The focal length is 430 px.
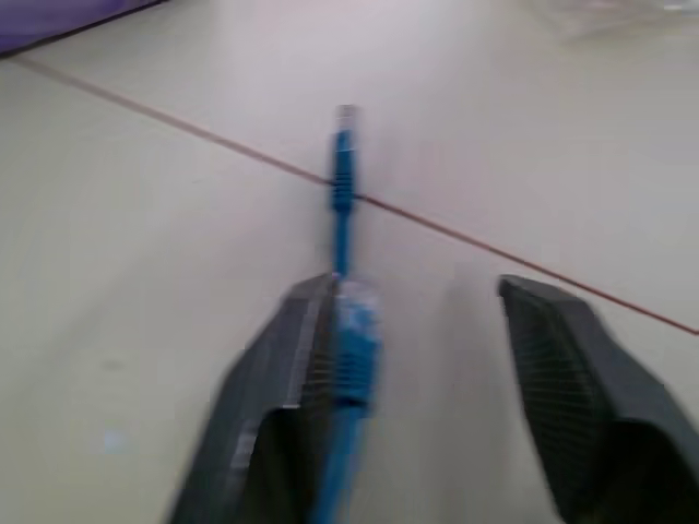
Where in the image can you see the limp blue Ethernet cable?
(347,329)

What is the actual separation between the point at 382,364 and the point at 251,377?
46 millimetres

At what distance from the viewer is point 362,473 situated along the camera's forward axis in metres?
0.09

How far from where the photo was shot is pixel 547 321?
76 mm

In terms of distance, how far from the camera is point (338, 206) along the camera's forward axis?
133mm

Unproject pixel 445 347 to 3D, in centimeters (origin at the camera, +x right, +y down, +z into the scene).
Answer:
(2.5, 2.2, 10.8)

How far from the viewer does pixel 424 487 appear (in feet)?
0.29

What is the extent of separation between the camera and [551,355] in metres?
0.07

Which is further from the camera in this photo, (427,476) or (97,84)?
(97,84)

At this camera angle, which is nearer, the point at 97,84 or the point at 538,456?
the point at 538,456

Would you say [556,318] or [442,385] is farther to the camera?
[442,385]

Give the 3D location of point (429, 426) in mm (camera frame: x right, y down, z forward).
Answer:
(19, 36, 95)

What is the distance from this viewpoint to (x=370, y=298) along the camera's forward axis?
4.58 inches

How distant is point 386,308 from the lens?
11.6 centimetres

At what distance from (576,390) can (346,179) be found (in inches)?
3.64

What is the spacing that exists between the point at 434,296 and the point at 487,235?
31mm

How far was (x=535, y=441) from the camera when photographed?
0.259 feet

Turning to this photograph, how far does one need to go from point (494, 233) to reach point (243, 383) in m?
0.10
